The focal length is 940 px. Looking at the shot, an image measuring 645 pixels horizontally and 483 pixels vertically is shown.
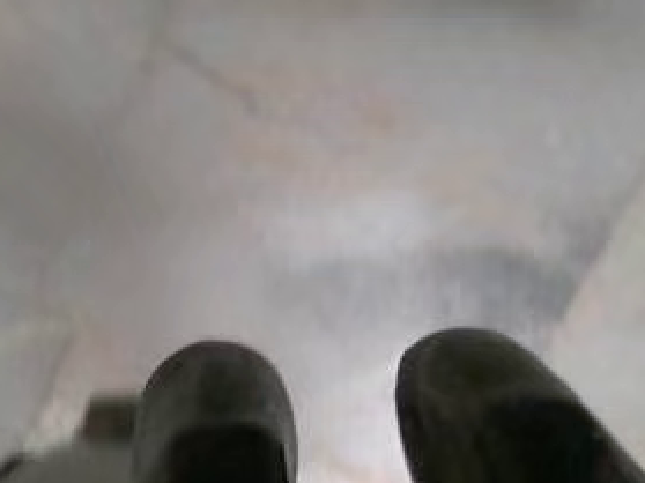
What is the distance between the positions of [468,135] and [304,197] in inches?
4.52

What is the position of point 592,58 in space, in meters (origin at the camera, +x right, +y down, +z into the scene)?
(0.175, -0.117, 0.644)

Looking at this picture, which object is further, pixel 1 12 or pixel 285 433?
pixel 1 12

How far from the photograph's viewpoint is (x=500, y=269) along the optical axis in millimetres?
629

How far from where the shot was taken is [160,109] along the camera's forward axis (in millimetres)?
624

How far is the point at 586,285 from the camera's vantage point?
0.636 metres

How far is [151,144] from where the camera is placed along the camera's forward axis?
623 mm

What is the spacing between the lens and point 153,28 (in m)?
0.627

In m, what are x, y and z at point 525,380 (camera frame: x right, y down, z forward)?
(0.018, 0.012, 0.083)

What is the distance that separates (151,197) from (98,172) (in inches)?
1.55

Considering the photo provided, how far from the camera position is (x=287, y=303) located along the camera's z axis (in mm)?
623

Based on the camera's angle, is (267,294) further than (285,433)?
Yes

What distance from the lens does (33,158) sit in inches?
24.38

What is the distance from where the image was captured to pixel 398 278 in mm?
625

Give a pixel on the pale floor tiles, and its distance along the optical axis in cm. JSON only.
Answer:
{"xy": [539, 72], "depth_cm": 64.1}

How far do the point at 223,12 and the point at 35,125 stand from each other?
5.69 inches

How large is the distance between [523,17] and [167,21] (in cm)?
23.2
